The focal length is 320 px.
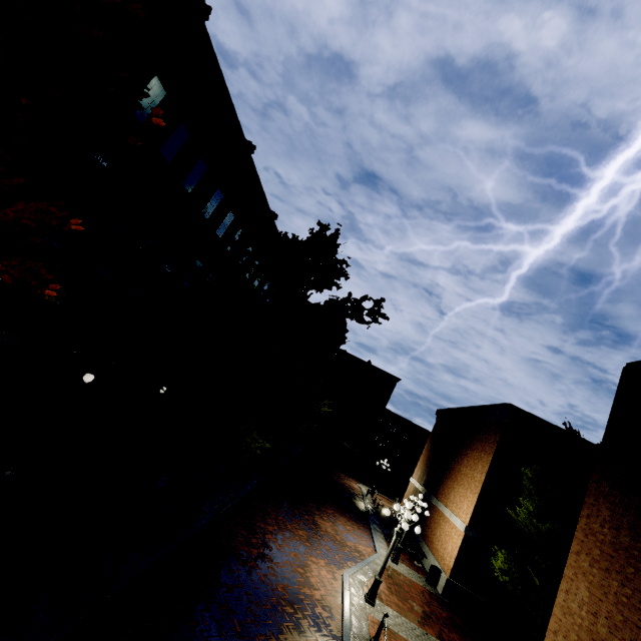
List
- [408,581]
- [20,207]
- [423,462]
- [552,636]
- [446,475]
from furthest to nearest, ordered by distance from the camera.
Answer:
[423,462]
[446,475]
[408,581]
[552,636]
[20,207]

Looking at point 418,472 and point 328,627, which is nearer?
point 328,627

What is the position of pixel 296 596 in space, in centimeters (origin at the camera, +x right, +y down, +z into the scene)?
(-74, 864, 1004)

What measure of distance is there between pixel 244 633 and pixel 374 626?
520cm

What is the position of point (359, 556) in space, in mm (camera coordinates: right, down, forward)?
(1891, 11568, 15719)

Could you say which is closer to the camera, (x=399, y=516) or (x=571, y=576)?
(x=571, y=576)

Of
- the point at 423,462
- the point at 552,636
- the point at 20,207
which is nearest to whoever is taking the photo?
the point at 20,207

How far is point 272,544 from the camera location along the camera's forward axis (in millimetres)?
12398

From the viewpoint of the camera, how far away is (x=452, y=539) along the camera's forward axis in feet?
58.1

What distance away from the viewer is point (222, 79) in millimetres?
10984

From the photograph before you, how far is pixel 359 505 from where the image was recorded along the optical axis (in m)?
25.8

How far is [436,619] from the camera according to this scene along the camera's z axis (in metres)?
13.3

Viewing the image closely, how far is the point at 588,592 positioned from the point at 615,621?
40.5 inches

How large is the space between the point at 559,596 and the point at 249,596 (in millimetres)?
9431

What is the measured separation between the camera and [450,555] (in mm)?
17125

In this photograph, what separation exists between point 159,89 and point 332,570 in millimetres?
18292

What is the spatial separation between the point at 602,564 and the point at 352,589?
8.01 meters

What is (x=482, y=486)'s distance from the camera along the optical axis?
17359 mm

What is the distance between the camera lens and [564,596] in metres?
9.73

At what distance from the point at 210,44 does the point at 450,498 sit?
2532cm

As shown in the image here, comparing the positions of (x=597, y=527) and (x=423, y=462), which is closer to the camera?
(x=597, y=527)

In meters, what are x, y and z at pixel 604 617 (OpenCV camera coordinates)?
(7.41, 7.75, 8.37)

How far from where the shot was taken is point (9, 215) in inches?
104
